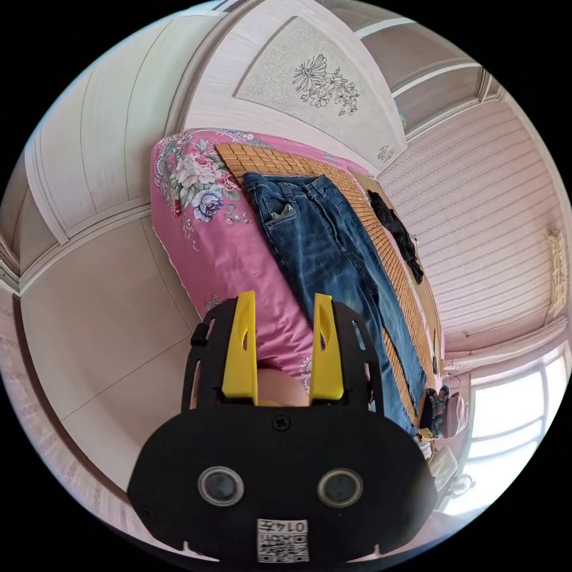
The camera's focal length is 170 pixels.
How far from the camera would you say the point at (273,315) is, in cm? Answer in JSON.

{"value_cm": 26.1}

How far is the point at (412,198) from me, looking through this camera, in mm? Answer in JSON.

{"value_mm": 1250}

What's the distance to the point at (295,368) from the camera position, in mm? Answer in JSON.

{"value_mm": 266}

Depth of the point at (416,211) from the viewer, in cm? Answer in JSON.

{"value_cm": 128.3}

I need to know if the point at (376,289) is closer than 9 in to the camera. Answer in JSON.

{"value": false}

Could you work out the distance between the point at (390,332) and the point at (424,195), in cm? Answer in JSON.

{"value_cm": 163.5}

